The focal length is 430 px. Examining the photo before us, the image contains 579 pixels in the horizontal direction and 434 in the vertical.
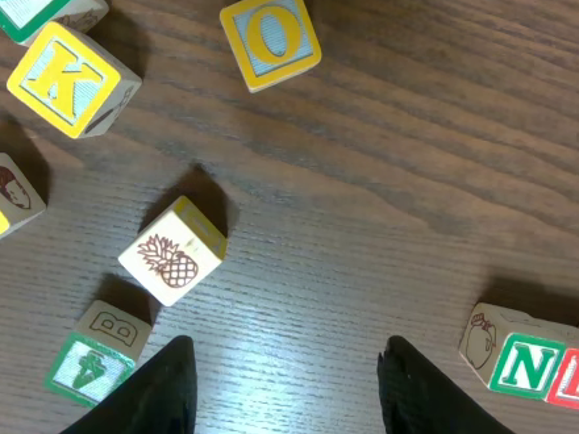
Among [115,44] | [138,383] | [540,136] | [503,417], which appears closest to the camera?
[138,383]

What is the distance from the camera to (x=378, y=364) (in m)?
0.22

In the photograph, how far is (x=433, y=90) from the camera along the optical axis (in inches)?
7.47

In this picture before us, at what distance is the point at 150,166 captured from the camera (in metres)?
0.19

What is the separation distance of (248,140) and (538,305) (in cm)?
17.0

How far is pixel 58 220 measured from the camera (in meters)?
0.19

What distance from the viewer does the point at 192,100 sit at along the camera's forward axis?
183 mm

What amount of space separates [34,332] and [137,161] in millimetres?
98

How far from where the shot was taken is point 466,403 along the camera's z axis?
0.07 metres

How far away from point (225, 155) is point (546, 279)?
6.76 inches

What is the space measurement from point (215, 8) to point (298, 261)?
4.59 inches

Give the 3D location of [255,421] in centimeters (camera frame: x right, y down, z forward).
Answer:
(-1.8, 10.7, 22.4)

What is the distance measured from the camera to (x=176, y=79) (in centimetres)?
18.0

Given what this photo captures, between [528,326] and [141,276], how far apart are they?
6.94 inches

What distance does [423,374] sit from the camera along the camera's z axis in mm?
75

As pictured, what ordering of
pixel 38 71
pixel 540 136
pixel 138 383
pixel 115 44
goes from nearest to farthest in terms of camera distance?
pixel 138 383, pixel 38 71, pixel 115 44, pixel 540 136

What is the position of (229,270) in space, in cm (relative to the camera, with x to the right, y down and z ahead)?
(-2.8, 2.5, 20.3)

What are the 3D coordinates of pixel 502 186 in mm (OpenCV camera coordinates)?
(101, -15, 203)

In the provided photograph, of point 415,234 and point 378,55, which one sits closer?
point 378,55

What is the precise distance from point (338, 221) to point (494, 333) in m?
0.09

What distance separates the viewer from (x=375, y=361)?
22.1 cm
